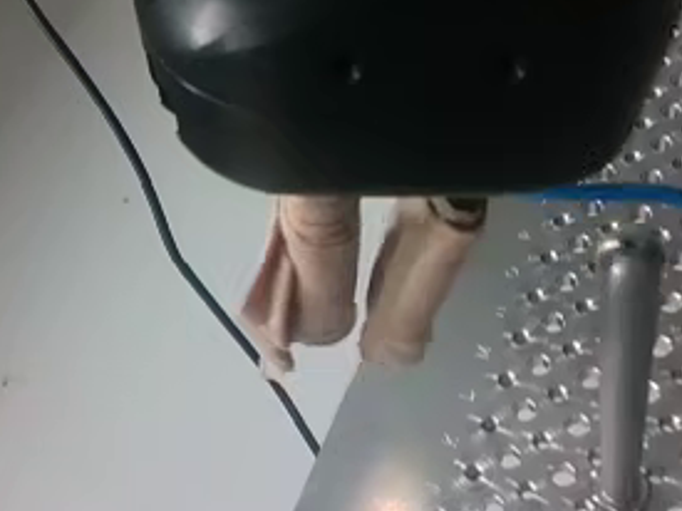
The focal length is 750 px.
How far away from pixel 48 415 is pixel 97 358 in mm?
116

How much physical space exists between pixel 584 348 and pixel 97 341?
3.569ft

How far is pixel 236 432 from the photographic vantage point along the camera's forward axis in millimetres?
1097

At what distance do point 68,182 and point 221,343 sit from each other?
1.831ft

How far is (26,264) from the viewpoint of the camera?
4.629 feet

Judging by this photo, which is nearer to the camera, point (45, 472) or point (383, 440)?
point (383, 440)

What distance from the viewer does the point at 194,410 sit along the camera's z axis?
1136mm

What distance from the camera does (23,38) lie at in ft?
6.115

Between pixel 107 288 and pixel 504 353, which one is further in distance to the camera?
pixel 107 288

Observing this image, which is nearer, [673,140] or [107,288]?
[673,140]

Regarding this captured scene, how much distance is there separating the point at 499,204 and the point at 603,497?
13.9cm

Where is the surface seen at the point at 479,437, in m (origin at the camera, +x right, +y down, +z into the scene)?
(0.054, 0.070, 0.291)

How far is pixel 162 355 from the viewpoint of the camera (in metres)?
1.205

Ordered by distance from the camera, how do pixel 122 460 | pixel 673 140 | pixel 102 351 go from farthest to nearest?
pixel 102 351
pixel 122 460
pixel 673 140

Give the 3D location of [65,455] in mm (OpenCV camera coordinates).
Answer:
(-424, 308, 1151)

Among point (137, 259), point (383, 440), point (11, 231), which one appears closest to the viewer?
point (383, 440)

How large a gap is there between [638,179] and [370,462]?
170 millimetres

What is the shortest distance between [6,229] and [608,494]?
1.443 metres

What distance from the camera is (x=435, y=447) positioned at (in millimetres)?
294

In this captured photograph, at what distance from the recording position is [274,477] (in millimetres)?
1046

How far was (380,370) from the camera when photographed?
1.047ft

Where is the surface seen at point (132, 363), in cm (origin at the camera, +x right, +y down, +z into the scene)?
(-33.8, 17.5, 121.5)

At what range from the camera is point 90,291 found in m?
1.325
